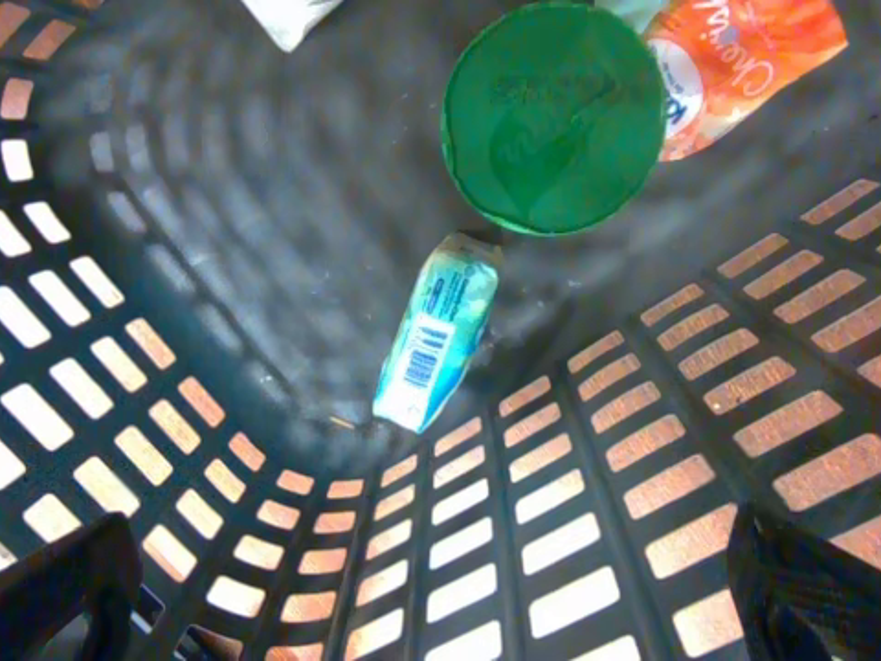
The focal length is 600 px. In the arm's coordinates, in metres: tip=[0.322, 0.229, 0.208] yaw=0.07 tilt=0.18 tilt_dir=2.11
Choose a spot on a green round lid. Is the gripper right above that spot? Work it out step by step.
Green round lid: pixel (555, 116)
Spot straight below the gripper: (464, 314)
Error right in the picture ≈ 0.026 m
Error up in the picture ≈ 0.070 m
Picture right, in the arm's axes = (cos(yaw), sin(yaw)) = (cos(0.07), sin(0.07)) = (0.998, 0.070)
Picture up, in the arm's axes = (-sin(yaw), cos(yaw)) = (-0.070, 0.998)
Move = error right × picture right + error up × picture up = 0.026 × (0.998, 0.070) + 0.070 × (-0.070, 0.998) = (0.021, 0.072) m
Target = tip + move = (0.322, 0.229) + (0.021, 0.072) = (0.343, 0.301) m
Length of the move = √(0.021² + 0.072²) = 0.075 m
Lined up (within 0.02 m)? 0.075 ≥ 0.02, so no
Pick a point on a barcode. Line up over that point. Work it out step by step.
Barcode: pixel (435, 335)
Spot straight below the gripper: (464, 314)
Error right in the picture ≈ -0.011 m
Error up in the picture ≈ -0.007 m
Picture right, in the arm's axes = (cos(yaw), sin(yaw)) = (cos(0.07), sin(0.07)) = (0.998, 0.070)
Picture up, in the arm's axes = (-sin(yaw), cos(yaw)) = (-0.070, 0.998)
Move = error right × picture right + error up × picture up = -0.011 × (0.998, 0.070) + (-0.007) × (-0.070, 0.998) = (-0.010, -0.008) m
Target = tip + move = (0.322, 0.229) + (-0.010, -0.008) = (0.312, 0.221) m
Length of the move = √((-0.010)² + (-0.008)²) = 0.013 m
Lined up before the move (within 0.02 m)? 0.013 < 0.02, so yes
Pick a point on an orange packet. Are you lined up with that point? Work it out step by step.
Orange packet: pixel (749, 54)
Spot straight below the gripper: (464, 314)
Error right in the picture ≈ 0.100 m
Error up in the picture ≈ 0.095 m
Picture right, in the arm's axes = (cos(yaw), sin(yaw)) = (cos(0.07), sin(0.07)) = (0.998, 0.070)
Picture up, in the arm's axes = (-sin(yaw), cos(yaw)) = (-0.070, 0.998)
Move = error right × picture right + error up × picture up = 0.100 × (0.998, 0.070) + 0.095 × (-0.070, 0.998) = (0.093, 0.102) m
Target = tip + move = (0.322, 0.229) + (0.093, 0.102) = (0.415, 0.331) m
Length of the move = √(0.093² + 0.102²) = 0.138 m
Lined up (within 0.02 m)? 0.138 ≥ 0.02, so no
